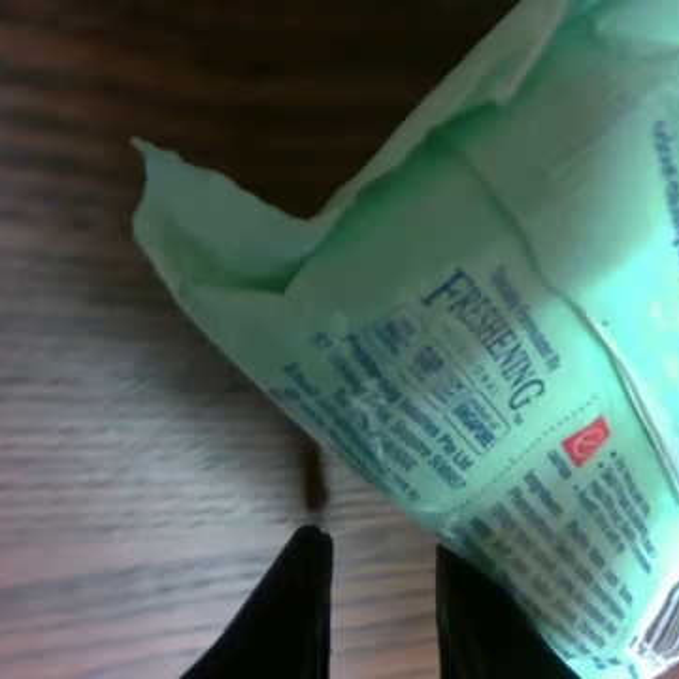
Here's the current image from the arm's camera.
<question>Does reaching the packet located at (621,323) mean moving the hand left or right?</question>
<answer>That's right.</answer>
